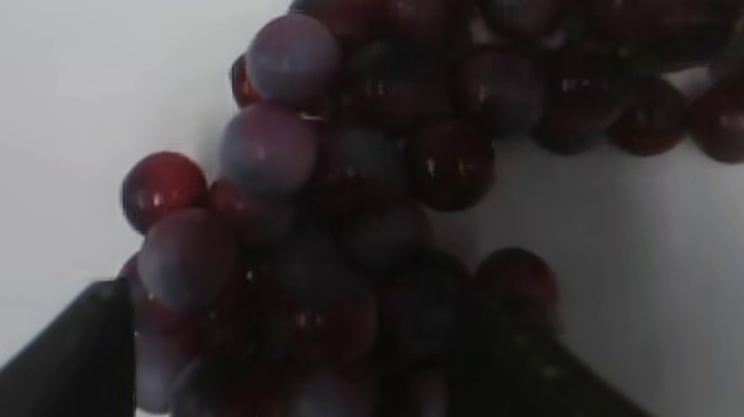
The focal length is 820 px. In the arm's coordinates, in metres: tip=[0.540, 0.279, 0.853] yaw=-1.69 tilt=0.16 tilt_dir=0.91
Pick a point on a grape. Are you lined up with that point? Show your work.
Grape: pixel (371, 249)
Where the gripper would land: (313, 240)
Offset right in the picture ≈ 0.011 m
Offset up in the picture ≈ 0.000 m
Picture right, in the arm's axes = (cos(yaw), sin(yaw)) = (cos(-1.69), sin(-1.69)) = (-0.119, -0.993)
Picture up, in the arm's axes = (-sin(yaw), cos(yaw)) = (0.993, -0.119)
Move = offset right × picture right + offset up × picture up = 0.011 × (-0.119, -0.993) + 0.000 × (0.993, -0.119) = (-0.001, -0.011) m
Goal = tip + move = (0.540, 0.279) + (-0.001, -0.011) = (0.539, 0.268) m
Length of the move = √((-0.001)² + (-0.011)²) = 0.011 m
Lined up (within 0.02 m)? 0.011 < 0.02, so yes
